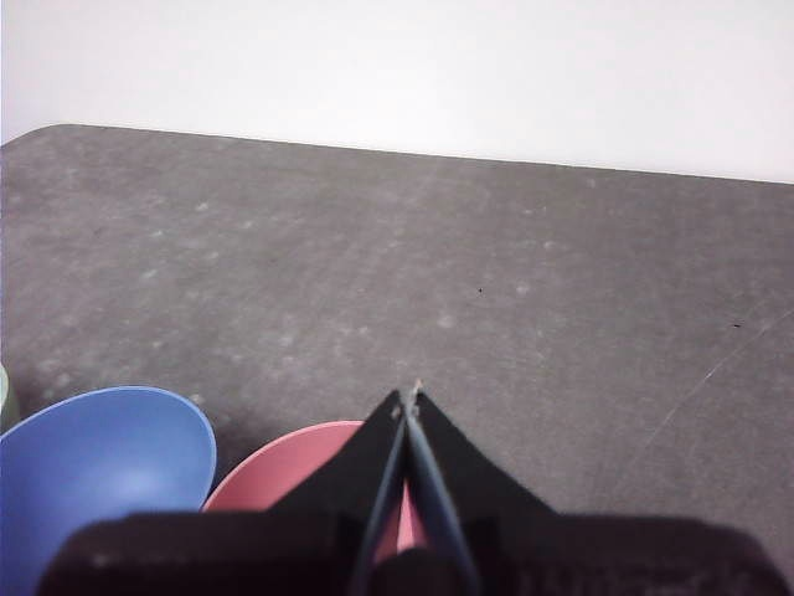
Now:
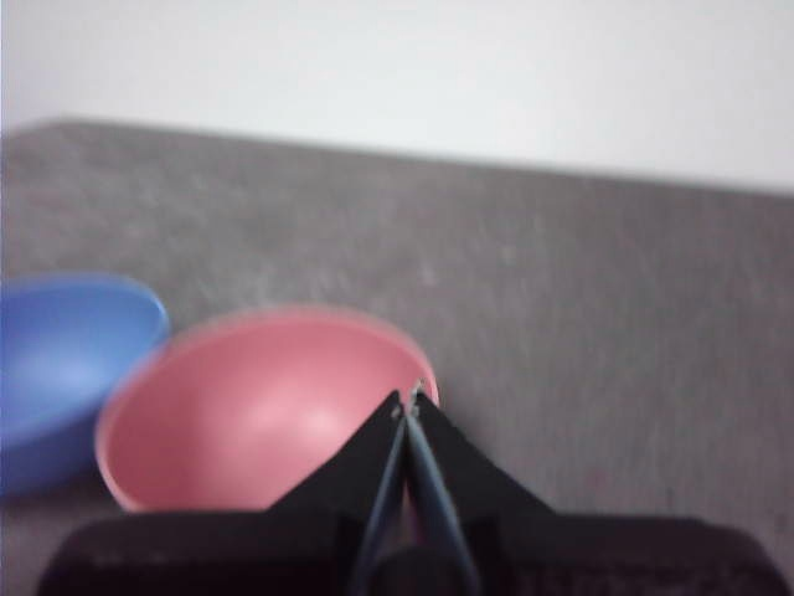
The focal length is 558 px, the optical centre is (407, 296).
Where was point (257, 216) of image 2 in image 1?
[268, 250]
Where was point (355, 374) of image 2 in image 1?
hidden
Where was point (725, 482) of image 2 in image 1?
hidden
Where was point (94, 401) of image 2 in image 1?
hidden
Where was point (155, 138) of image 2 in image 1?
[150, 147]
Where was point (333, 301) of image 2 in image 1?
[356, 358]
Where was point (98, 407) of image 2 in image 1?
hidden
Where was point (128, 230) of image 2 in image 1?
[142, 277]
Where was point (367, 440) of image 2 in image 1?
on the gripper
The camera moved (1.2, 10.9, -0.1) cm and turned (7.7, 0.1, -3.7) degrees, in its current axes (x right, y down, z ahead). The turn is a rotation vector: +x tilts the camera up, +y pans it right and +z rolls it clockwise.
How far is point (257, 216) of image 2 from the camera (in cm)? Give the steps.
Same point in image 1: (268, 250)
Lens distortion: small
Without the rotation = (268, 250) rotated by (-7.7, -0.1, 3.7) degrees = (268, 316)
Parallax in y = 316 - 216 = 100 px
Pixels from centre = 316 - 296 = 20 px
Depth = (focal length * move down - pixels from centre * move ahead) / parallax = (558 * 10.9 - 20 * (-0.1)) / 100 = (6082.2 - (-2)) / 100 = 6084.2 / 100 = 60.8 cm
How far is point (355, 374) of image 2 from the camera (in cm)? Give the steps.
Same point in image 1: hidden, so can't triangulate
Depth by eye ≈ 32.8 cm
